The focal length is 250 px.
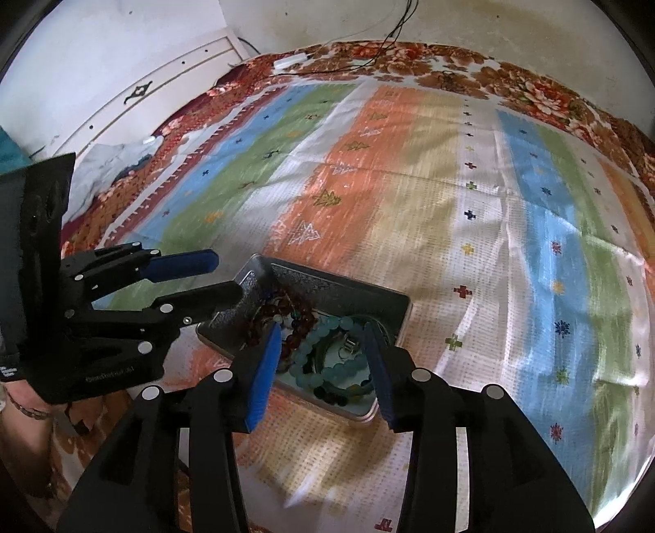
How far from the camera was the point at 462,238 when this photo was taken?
263mm

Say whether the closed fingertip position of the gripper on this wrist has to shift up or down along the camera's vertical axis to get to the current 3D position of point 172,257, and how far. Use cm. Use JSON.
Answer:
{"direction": "up", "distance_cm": 4.4}

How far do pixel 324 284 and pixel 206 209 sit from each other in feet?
0.869

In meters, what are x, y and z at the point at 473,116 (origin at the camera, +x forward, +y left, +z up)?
(0.420, -0.330, 0.342)

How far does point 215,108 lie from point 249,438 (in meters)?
0.887

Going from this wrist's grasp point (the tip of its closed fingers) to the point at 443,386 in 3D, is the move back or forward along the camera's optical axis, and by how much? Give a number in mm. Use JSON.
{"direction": "back", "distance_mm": 60}

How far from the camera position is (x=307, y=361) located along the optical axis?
20.7 cm

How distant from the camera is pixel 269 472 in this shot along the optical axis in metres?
0.146

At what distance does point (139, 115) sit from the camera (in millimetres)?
624

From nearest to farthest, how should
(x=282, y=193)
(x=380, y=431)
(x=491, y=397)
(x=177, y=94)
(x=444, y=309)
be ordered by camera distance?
(x=491, y=397)
(x=380, y=431)
(x=444, y=309)
(x=282, y=193)
(x=177, y=94)

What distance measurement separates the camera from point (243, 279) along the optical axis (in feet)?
0.695

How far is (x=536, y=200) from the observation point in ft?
0.880

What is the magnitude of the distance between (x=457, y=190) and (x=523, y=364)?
0.238m

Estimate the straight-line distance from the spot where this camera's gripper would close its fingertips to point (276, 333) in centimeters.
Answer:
3.1

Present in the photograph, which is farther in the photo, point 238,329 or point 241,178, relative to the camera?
point 241,178

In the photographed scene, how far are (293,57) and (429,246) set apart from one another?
103.9 centimetres

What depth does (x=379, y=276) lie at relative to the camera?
255 mm

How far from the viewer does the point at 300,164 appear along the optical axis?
0.386 meters

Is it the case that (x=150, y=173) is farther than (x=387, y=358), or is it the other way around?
(x=150, y=173)

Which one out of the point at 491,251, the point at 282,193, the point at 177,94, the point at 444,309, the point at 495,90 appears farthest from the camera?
the point at 177,94

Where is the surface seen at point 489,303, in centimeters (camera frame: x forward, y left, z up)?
(21.3, -16.3, -3.5)

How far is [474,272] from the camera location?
240 millimetres

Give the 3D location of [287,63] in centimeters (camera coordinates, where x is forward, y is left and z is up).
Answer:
(77.6, 16.3, 84.4)

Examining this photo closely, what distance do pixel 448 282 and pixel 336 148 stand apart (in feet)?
0.966

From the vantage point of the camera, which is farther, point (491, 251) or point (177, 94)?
point (177, 94)

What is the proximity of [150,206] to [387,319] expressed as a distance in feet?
1.614

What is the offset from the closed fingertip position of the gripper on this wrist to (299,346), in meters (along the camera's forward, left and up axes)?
(0.087, 0.026, -0.032)
